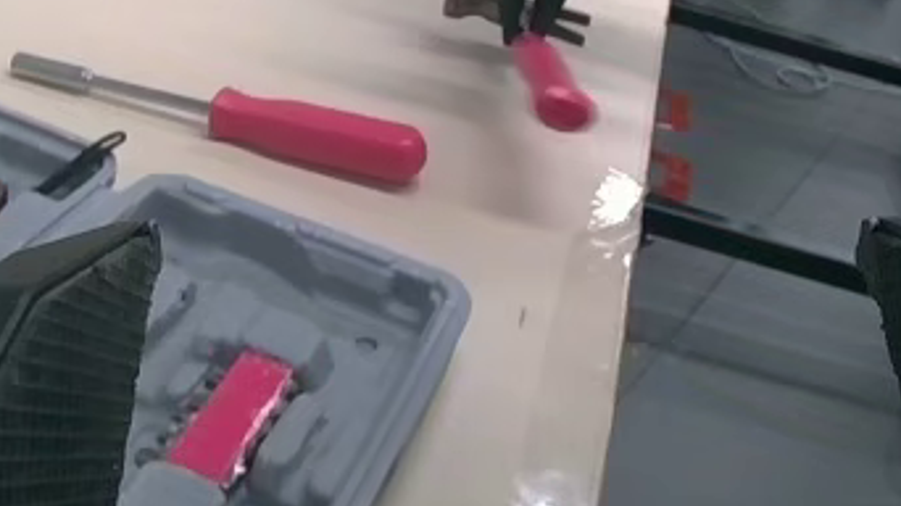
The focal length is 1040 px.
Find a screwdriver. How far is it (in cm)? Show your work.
Position in the image: (375, 148)
Edges: (12, 69), (426, 161)
Size in pixels = √((426 − 12)² + (161 − 69)²) = 424 px
Real size ≈ 17.3 cm
Depth = focal length × real size / size in pixels = 1040 × 17.3 / 424 = 42.4 cm
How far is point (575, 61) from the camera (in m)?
0.541
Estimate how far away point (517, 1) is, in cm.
47.5
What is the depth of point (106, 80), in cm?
42.0
